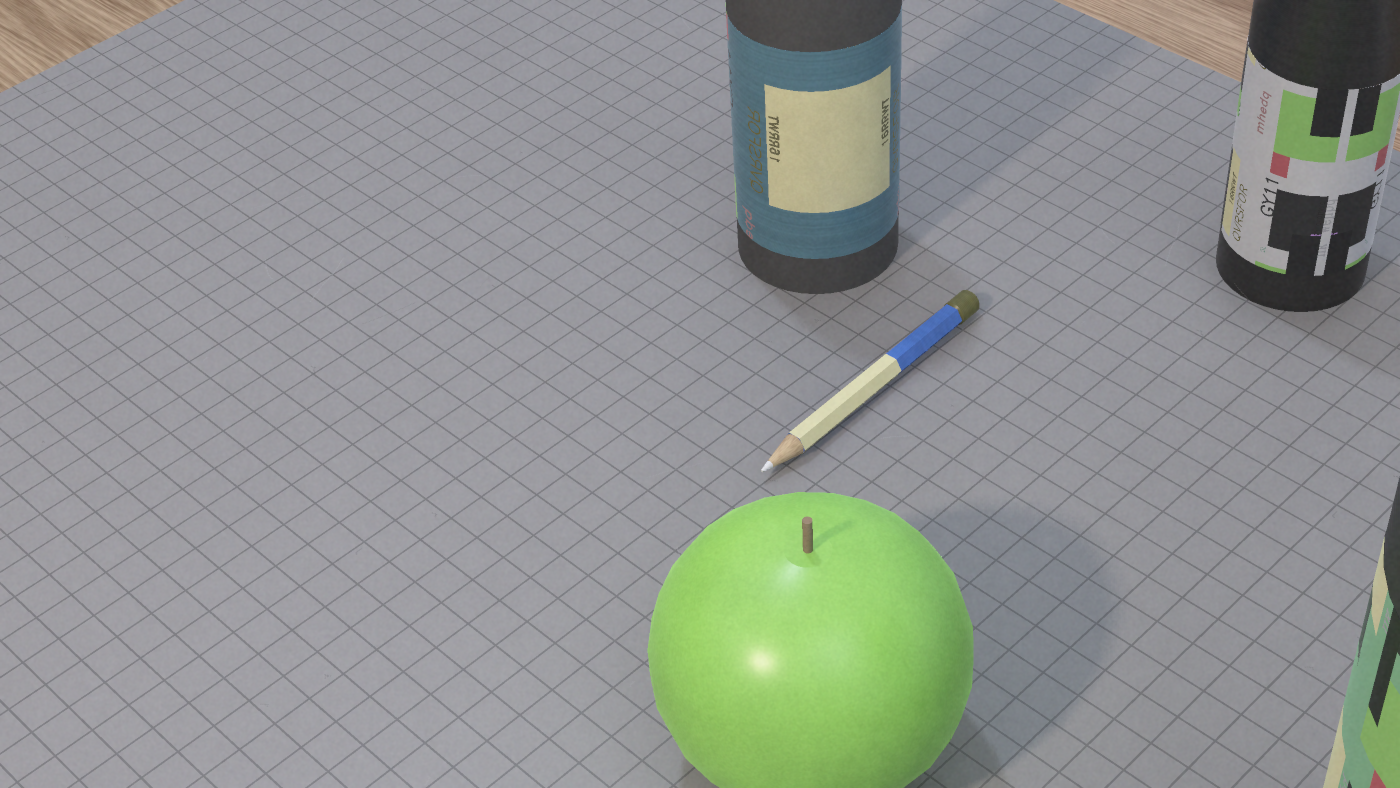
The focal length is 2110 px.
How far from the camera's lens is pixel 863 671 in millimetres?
494

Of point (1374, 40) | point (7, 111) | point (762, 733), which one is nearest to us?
point (762, 733)

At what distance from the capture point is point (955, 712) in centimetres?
51.5

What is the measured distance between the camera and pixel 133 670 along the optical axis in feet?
1.935

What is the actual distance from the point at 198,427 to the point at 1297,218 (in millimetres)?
348

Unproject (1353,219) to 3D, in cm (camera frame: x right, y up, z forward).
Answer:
(20.2, 5.4, 65.2)

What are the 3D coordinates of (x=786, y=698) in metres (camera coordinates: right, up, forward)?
(0.020, -0.071, 0.493)

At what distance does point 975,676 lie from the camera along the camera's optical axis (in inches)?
22.55

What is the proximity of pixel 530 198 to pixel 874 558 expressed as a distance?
0.277m

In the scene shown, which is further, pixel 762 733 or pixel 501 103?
pixel 501 103

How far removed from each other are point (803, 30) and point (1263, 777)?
0.250 metres

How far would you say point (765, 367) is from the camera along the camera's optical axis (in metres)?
0.669

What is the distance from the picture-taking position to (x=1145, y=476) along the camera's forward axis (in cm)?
62.5

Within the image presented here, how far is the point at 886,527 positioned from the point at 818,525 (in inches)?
0.69

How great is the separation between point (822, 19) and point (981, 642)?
0.188 metres

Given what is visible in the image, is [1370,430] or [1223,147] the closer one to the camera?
[1370,430]

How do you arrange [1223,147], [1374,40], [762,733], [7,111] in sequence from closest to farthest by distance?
[762,733], [1374,40], [1223,147], [7,111]

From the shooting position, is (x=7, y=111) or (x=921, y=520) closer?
(x=921, y=520)

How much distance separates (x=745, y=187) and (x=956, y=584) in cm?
19.9

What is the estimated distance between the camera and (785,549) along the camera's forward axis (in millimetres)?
508

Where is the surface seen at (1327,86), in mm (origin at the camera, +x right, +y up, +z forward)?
(184, 90, 617)

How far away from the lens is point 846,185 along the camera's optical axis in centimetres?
66.5

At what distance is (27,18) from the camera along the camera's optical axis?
2197 mm
